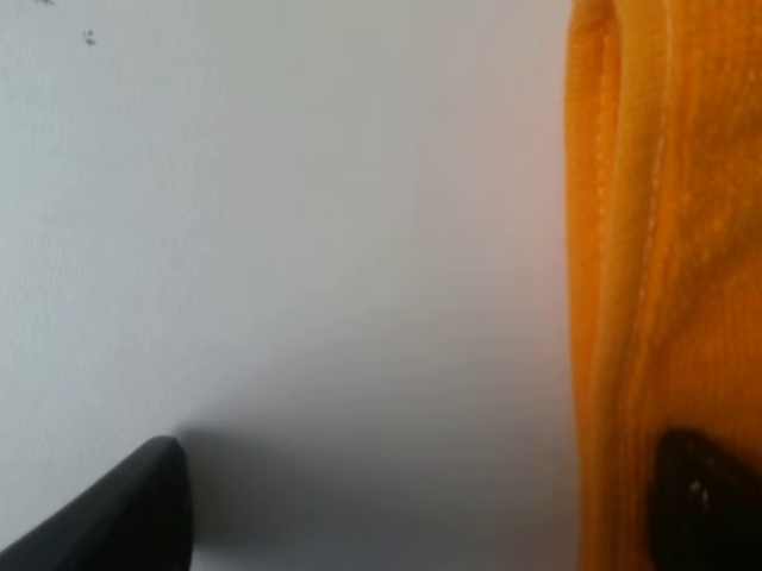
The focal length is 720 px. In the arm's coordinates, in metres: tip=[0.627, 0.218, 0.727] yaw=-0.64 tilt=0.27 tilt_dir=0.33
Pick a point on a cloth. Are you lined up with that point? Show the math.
Cloth: at (664, 71)
Going straight down, the gripper lands at: (406, 464)
Offset right in the image ≈ 0.033 m
Offset up in the image ≈ 0.063 m
Image right, in the arm's axes = (cos(yaw), sin(yaw)) = (cos(-0.64), sin(-0.64)) = (0.802, -0.597)
Image up, in the arm's axes = (-sin(yaw), cos(yaw)) = (0.597, 0.802)
Move = offset right × image right + offset up × image up = 0.033 × (0.802, -0.597) + 0.063 × (0.597, 0.802) = (0.064, 0.031) m
Goal = tip + move = (0.627, 0.218) + (0.064, 0.031) = (0.691, 0.249) m
Distance to move = √(0.064² + 0.031²) = 0.071 m
Lined up (within 0.02 m)? 0.071 ≥ 0.02, so no
